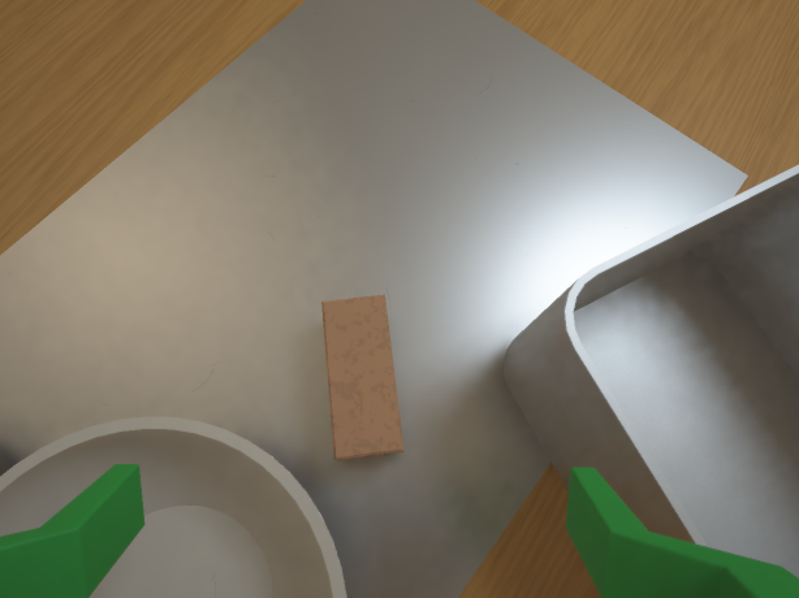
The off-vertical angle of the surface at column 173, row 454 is 36 degrees.
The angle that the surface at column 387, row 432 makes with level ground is 0 degrees.
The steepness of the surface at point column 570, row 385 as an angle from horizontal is 90 degrees.
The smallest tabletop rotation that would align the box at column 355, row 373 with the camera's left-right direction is 83 degrees.
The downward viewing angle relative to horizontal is 72 degrees.
